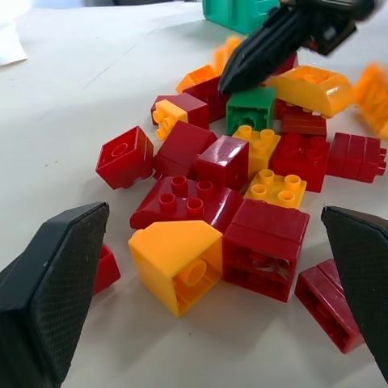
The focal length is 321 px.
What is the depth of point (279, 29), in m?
0.224
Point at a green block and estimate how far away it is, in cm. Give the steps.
Position in the image: (251, 109)
Edge pixels: (227, 112), (272, 109)
Apparent size = √((272 − 227)² + (112 − 109)²) = 45 px
Real size ≈ 3.3 cm
Depth = focal length × real size / apparent size = 321 × 3.3 / 45 = 23.5 cm
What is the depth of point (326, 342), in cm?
12.8
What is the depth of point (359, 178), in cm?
20.2
